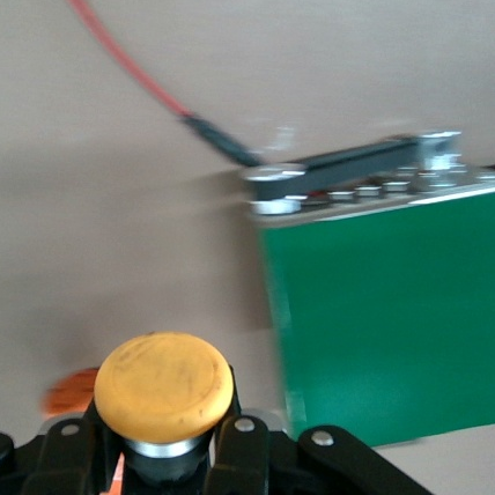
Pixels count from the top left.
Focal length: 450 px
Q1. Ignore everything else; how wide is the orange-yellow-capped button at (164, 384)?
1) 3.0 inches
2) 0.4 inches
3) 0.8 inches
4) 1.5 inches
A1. 4

